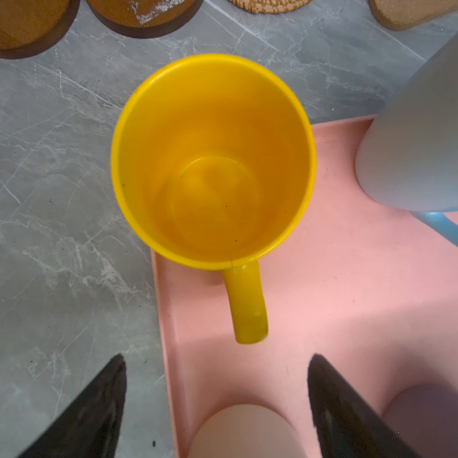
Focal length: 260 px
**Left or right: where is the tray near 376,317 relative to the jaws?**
I'd say right.

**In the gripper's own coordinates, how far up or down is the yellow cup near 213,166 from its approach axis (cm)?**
It's 3.7 cm up.

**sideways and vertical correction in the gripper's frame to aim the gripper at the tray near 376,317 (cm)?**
It's 11.9 cm right and 5.5 cm down in the gripper's frame.

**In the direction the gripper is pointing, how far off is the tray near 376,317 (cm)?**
Still 7.8 cm.

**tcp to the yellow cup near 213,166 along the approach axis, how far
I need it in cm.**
Estimated 12.9 cm.

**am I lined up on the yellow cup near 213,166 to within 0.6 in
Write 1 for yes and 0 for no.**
0

